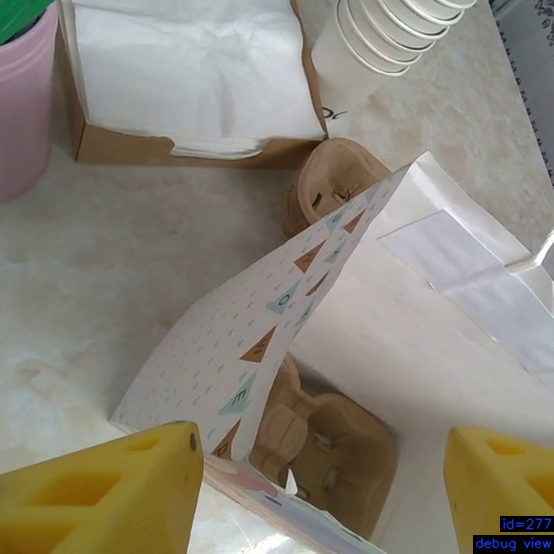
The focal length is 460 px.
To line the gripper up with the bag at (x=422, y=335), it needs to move 2 inches to the right.
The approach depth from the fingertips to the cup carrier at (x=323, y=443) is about 9 inches.
